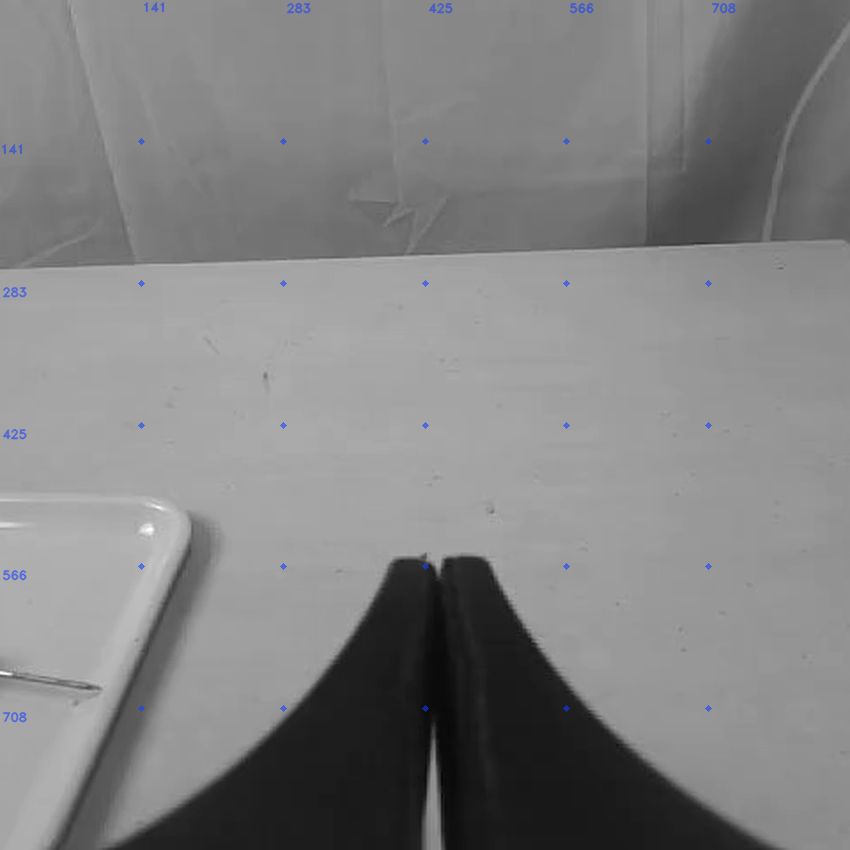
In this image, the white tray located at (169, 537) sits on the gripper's left.
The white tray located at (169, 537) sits 0.40 meters from the camera.
